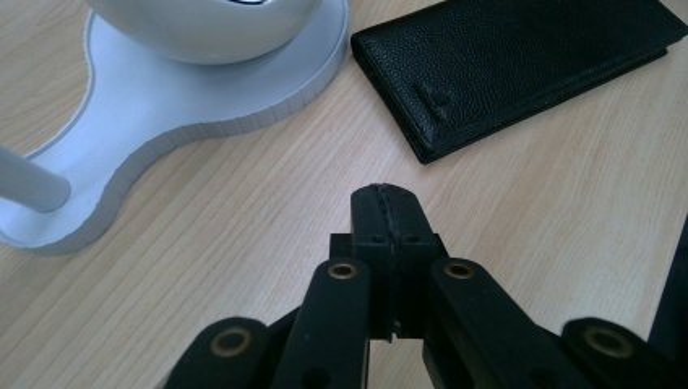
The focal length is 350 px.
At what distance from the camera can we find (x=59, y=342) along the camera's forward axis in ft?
0.543

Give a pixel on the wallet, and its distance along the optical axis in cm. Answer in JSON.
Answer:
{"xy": [520, 62], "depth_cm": 21.0}

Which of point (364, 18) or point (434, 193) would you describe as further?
point (364, 18)

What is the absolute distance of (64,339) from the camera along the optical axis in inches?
6.54

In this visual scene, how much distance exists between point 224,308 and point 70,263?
8.5 centimetres

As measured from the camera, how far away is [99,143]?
0.192m

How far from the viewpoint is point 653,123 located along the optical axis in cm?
20.9

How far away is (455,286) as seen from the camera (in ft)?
0.223

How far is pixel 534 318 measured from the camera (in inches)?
6.62

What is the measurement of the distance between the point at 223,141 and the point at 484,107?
151 millimetres

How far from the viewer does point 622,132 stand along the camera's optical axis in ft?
0.680

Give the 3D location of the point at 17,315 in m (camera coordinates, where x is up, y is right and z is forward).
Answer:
(-0.059, -0.159, 0.170)

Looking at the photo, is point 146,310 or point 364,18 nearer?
point 146,310

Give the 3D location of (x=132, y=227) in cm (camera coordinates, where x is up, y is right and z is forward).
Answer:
(-1.8, -11.3, 18.7)

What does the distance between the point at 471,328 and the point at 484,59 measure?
0.196m

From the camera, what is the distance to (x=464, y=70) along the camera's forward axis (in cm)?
20.7

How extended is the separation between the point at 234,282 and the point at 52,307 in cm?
8.9

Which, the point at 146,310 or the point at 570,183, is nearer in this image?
the point at 146,310
